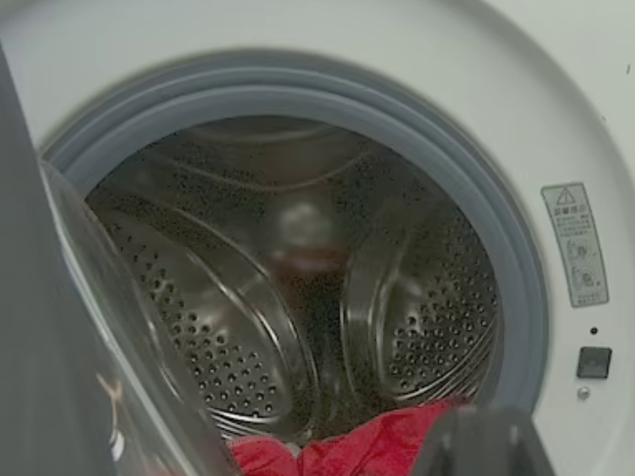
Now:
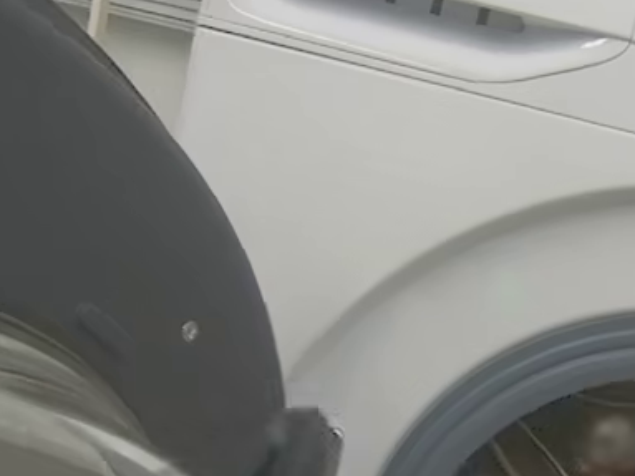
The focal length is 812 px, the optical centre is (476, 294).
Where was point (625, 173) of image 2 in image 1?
out of view
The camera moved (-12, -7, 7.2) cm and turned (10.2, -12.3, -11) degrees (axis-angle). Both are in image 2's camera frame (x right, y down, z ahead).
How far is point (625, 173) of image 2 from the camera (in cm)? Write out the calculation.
Same point in image 1: out of view, so can't triangulate
Depth ≈ 36.0 cm
